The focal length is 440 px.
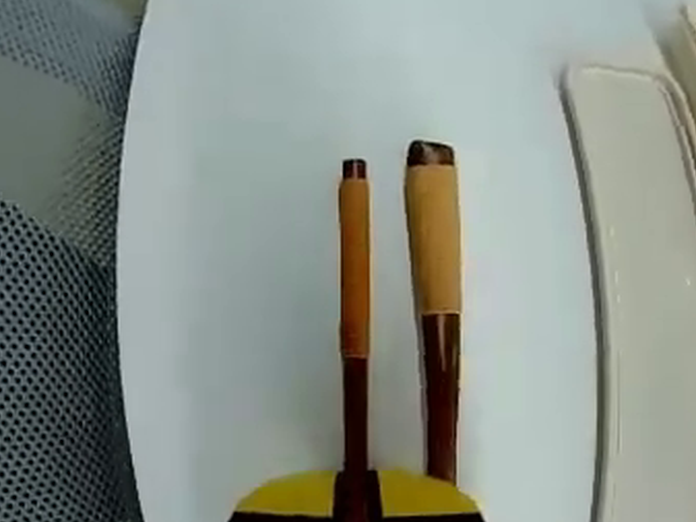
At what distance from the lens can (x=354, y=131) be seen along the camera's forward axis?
0.147m

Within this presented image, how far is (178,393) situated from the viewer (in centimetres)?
13.3

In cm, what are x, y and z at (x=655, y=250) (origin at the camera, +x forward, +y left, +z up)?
(12.6, -10.8, 0.5)

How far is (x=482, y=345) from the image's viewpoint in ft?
0.418

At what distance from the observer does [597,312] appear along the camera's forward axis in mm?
125

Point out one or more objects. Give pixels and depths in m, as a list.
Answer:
- white table (283,42): 0.160 m
- slim wooden utensil (356,310): 0.130 m

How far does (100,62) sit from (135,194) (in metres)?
0.076

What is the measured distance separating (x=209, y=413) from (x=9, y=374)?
0.253ft

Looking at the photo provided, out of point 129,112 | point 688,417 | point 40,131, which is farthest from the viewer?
point 129,112

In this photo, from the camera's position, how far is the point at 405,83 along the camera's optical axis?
150 millimetres

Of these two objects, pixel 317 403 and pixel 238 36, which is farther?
pixel 238 36

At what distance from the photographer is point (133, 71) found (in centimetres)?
17.6

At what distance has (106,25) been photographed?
0.542 ft

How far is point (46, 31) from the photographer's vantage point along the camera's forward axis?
0.137 meters

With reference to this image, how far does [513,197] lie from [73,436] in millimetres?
183

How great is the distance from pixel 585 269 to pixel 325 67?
0.118 m

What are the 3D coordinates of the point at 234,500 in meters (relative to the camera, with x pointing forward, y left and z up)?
(0.123, 0.037, -0.078)

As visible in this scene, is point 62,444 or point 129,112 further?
point 129,112
